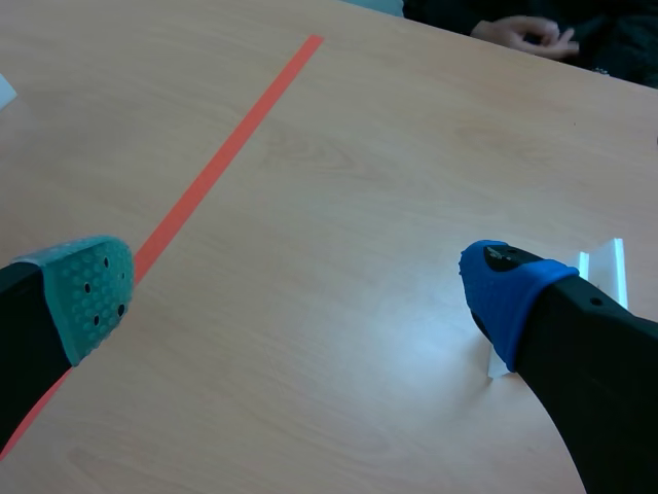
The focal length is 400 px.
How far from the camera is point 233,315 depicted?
345 millimetres

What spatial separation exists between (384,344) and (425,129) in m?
0.261

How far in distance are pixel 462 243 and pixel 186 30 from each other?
460 millimetres

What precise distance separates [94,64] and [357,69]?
1.086 ft

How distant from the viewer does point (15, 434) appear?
0.950 feet

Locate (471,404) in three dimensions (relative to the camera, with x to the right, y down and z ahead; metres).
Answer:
(0.109, 0.128, 0.320)

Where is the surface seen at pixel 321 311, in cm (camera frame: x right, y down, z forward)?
(-1.2, 5.8, 35.1)

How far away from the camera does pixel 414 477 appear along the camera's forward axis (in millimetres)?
293

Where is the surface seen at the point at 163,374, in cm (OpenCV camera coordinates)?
(-13.6, 10.2, 31.7)

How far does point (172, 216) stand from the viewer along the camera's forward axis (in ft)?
1.281

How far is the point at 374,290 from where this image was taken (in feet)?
1.193

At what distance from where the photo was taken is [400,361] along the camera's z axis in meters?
0.333

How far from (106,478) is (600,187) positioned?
531 mm

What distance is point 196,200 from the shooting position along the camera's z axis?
401 mm

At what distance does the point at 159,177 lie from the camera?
0.413 m

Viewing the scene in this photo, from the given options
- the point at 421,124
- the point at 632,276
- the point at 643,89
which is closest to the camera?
the point at 632,276

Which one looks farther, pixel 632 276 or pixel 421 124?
pixel 421 124

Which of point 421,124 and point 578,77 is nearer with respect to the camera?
point 421,124

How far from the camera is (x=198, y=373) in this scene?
319mm

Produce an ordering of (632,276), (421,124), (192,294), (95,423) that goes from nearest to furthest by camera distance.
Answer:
1. (95,423)
2. (192,294)
3. (632,276)
4. (421,124)

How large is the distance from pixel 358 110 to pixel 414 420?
0.341m

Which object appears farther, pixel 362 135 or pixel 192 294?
pixel 362 135

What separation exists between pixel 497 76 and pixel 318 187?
30.0cm
